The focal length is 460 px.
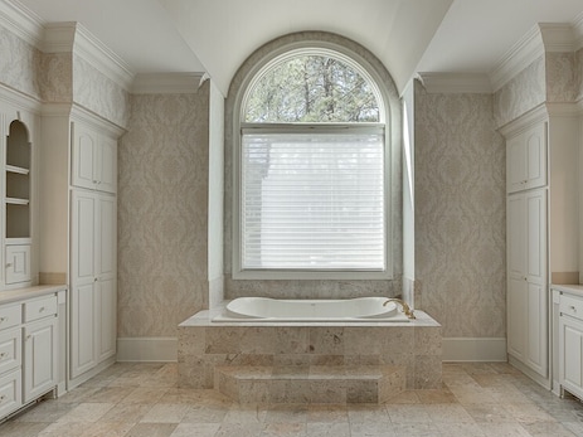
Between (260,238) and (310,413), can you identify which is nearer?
(310,413)

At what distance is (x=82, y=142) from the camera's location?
3796 mm

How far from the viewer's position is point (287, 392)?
3244 millimetres

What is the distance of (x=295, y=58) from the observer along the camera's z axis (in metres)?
5.00

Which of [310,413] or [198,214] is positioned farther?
[198,214]

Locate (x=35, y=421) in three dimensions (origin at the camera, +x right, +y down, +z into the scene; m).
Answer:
(-1.67, 1.33, 2.98)

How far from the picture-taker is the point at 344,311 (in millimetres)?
4396

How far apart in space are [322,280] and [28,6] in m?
3.30

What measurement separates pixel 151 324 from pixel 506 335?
338 centimetres

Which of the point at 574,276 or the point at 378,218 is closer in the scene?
the point at 574,276

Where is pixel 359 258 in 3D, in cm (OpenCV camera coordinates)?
(71, 42, 476)

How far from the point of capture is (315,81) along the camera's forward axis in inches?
195

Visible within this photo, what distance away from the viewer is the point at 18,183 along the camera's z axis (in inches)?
141

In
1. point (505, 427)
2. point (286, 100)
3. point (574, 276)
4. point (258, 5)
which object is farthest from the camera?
point (286, 100)

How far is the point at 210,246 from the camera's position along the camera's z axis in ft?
14.3

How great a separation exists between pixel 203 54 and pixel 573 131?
10.0 ft

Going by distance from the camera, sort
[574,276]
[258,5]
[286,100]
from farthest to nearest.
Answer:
[286,100]
[258,5]
[574,276]

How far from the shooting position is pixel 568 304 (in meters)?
3.22

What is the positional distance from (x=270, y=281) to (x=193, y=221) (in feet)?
3.30

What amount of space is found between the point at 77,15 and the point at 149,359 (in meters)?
2.96

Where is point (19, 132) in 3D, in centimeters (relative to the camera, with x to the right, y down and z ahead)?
(-207, -65, 357)

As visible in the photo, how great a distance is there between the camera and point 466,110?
4.41m

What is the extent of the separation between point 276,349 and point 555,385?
213cm
